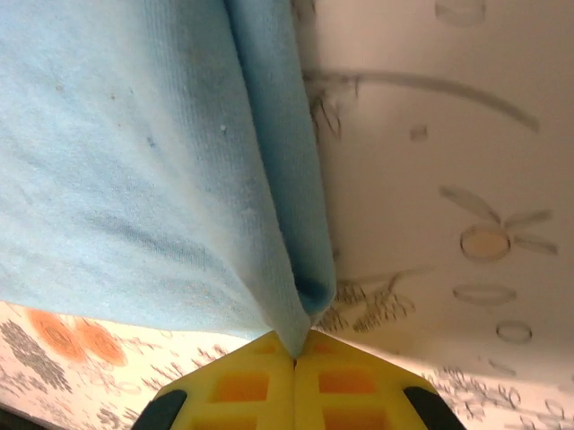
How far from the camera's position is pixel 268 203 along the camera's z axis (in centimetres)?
7.0

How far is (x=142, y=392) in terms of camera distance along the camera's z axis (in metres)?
0.177

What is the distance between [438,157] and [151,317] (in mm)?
103

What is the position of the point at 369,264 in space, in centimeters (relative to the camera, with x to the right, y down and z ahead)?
(1.8, 1.2, 8.1)

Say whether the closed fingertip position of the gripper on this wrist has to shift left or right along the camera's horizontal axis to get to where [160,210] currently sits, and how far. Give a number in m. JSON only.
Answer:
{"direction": "left", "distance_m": 0.035}

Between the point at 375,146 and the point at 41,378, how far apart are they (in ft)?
0.940

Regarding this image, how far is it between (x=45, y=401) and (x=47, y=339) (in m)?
0.112

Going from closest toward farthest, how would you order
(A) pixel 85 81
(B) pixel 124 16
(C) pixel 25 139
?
1. (B) pixel 124 16
2. (A) pixel 85 81
3. (C) pixel 25 139

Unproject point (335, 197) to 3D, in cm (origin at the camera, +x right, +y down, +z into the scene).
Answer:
(1.0, -0.4, 7.6)

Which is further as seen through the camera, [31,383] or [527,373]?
[31,383]

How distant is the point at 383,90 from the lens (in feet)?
0.204

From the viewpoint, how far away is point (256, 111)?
0.215ft

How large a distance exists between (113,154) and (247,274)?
0.161 feet

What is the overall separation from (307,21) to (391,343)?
77 millimetres

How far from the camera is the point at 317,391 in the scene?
0.204 feet

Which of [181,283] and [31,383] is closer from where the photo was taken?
[181,283]

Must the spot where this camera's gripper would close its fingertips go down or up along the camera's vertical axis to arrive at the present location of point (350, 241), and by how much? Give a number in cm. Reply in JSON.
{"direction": "up", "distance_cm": 2.9}

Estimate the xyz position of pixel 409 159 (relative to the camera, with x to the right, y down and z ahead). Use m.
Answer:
(0.023, -0.010, 0.066)

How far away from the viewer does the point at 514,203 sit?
62mm

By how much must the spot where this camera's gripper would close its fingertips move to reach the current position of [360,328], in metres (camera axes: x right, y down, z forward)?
(0.018, -0.006, -0.001)

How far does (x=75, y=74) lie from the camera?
0.081 metres

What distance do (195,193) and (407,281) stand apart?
0.050 meters

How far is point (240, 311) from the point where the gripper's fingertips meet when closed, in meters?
0.018

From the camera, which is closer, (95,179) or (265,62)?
(265,62)

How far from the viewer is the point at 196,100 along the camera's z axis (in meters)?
0.061

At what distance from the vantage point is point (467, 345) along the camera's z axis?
8.0cm

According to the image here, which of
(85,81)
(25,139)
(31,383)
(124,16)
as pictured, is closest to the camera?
(124,16)
